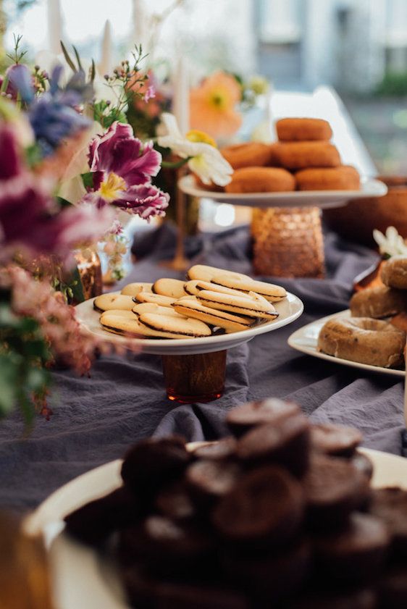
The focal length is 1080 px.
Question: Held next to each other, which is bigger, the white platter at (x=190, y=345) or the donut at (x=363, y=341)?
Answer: the white platter

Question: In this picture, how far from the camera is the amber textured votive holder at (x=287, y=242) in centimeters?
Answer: 149.4 cm

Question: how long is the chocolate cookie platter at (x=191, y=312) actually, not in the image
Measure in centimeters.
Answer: 20.0 cm

